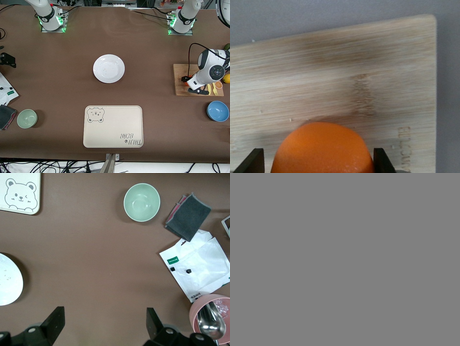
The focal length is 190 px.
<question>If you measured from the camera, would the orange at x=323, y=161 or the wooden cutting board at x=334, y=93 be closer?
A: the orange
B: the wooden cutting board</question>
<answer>A</answer>
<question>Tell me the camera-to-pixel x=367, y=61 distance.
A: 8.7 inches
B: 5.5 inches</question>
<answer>B</answer>
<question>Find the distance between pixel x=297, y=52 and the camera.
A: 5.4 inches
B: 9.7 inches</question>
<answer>A</answer>
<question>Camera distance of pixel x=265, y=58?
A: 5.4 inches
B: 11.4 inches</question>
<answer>A</answer>
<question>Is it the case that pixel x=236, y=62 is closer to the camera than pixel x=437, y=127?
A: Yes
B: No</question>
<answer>A</answer>
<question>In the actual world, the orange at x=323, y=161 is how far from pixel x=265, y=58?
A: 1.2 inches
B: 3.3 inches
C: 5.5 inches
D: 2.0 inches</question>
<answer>B</answer>
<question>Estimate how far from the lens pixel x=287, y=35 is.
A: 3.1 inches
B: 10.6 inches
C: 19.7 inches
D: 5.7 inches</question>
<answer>D</answer>
